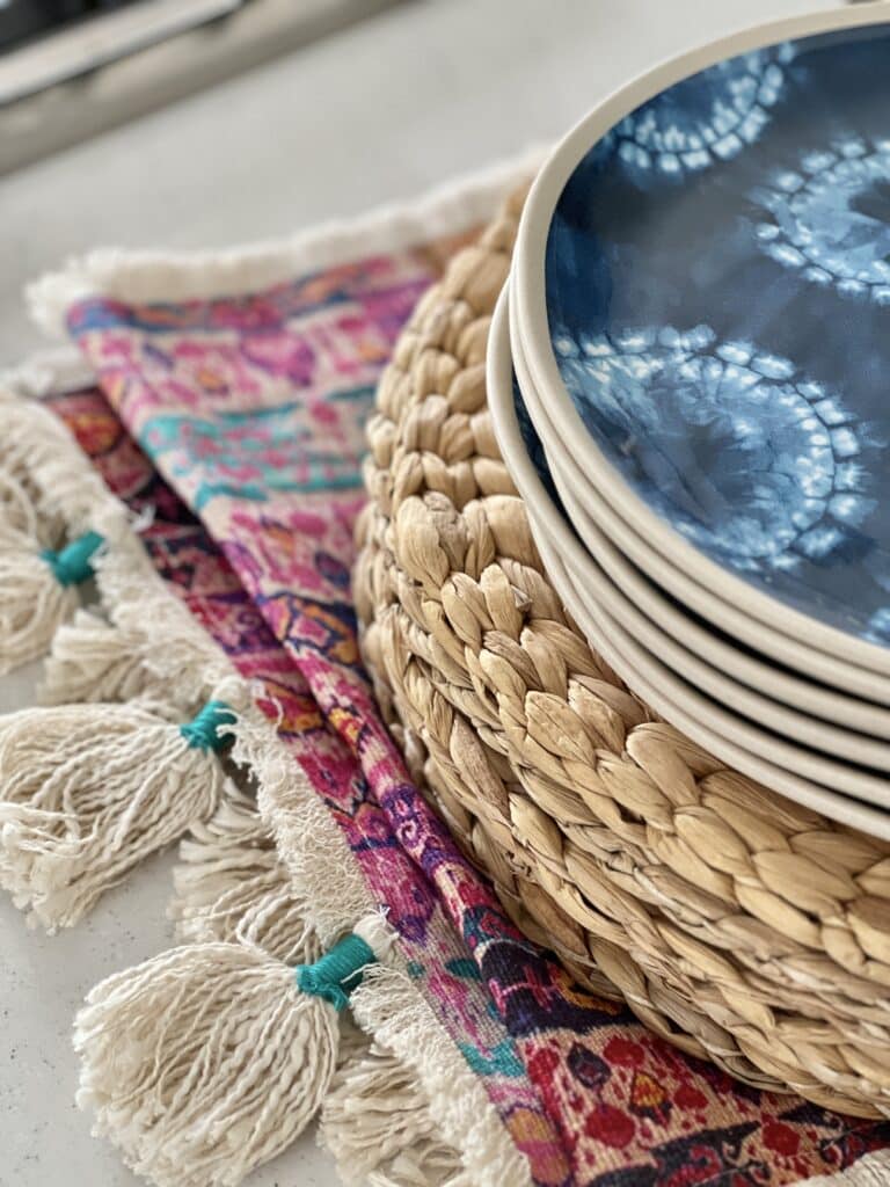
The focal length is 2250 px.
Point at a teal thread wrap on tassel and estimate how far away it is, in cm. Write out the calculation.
Location: (337, 971)
Opposite edges: (308, 993), (369, 944)
Apparent size = √((369 - 308)² + (993 - 944)²) = 78 px
True size ≈ 2.0 cm
Distance = focal length × true size / apparent size = 2250 × 2.0 / 78 = 57.7 cm
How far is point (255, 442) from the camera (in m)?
0.722
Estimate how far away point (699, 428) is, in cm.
53.7
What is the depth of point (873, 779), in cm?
49.0
